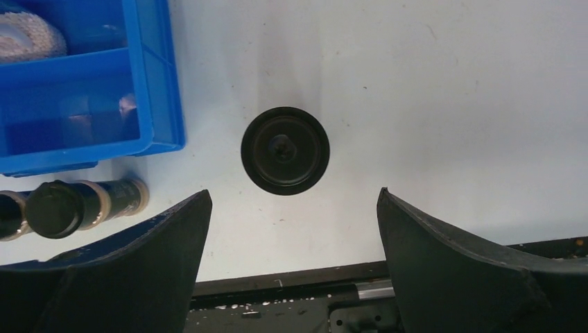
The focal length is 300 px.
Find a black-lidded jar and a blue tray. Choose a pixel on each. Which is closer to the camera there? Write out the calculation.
Black-lidded jar: pixel (68, 207), depth ~ 21.1 cm
Blue tray: pixel (74, 124), depth ~ 30.9 cm
Comparison: 21.1 < 30.9
Answer: black-lidded jar
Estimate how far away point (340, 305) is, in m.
0.31
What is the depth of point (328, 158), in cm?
20.6
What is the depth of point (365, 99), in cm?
31.4
